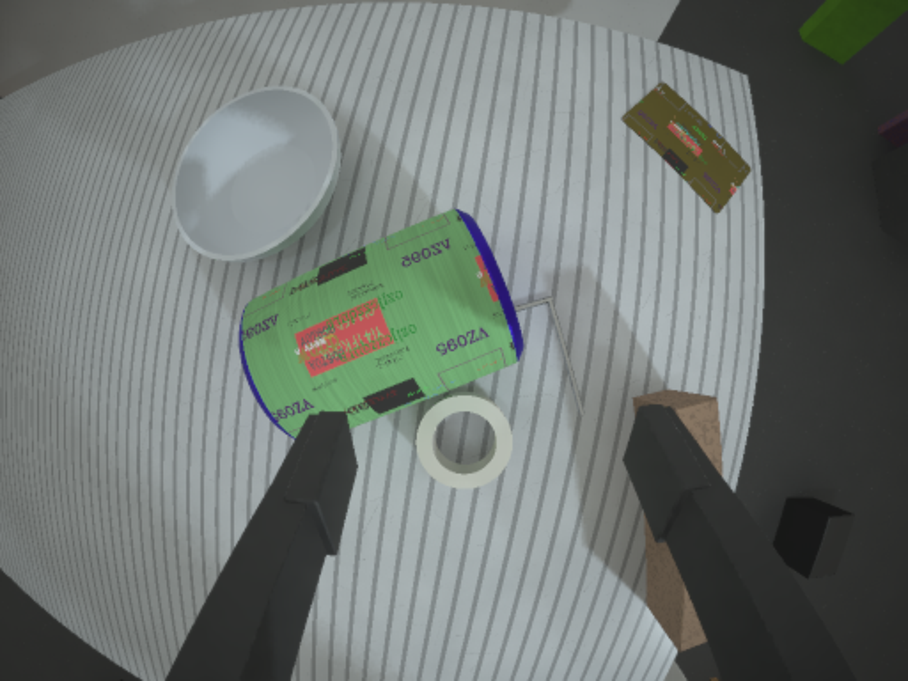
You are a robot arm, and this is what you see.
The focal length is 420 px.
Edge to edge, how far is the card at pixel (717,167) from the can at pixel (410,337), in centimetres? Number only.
13.1
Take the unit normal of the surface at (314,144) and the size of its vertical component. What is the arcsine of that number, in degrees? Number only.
51
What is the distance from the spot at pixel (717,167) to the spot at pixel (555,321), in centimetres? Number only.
15.6
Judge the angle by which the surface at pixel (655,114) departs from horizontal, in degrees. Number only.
0
